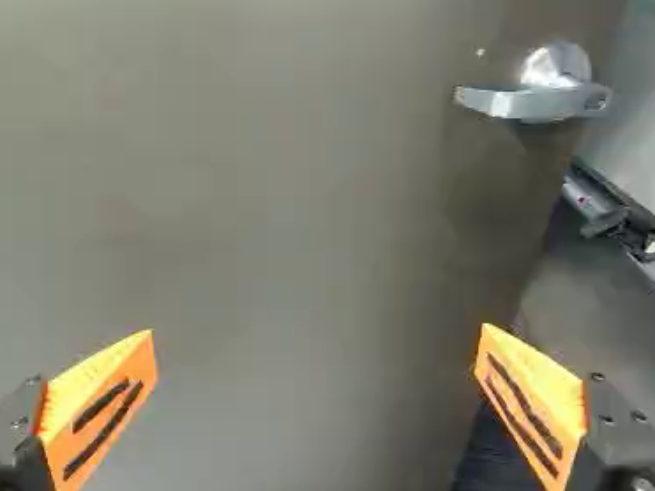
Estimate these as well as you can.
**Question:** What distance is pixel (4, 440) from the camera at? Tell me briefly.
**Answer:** Roughly 10.3cm.

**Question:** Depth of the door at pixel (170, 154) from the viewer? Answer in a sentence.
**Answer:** It's about 38.7cm away.

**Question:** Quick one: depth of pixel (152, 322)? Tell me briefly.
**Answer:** Around 47.6cm.

